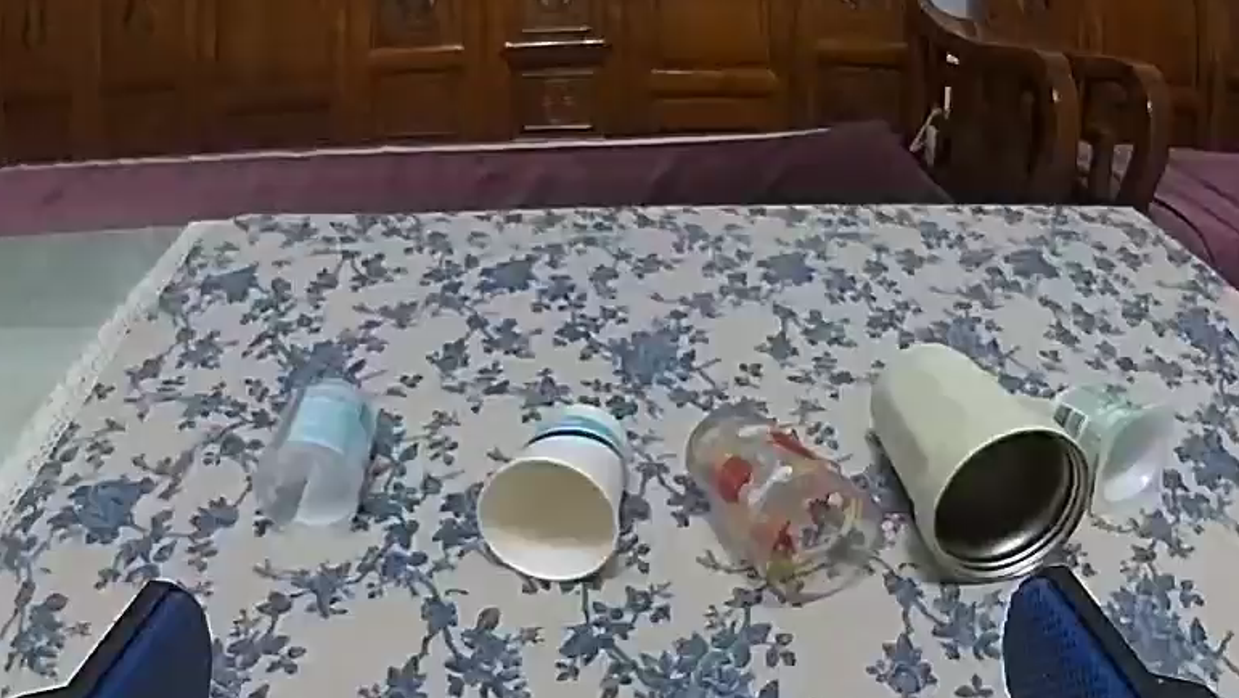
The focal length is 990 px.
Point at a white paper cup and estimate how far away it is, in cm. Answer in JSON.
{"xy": [553, 500], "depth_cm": 47.5}
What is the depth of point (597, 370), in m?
0.676
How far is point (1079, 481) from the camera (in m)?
0.462
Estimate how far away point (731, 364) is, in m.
0.680
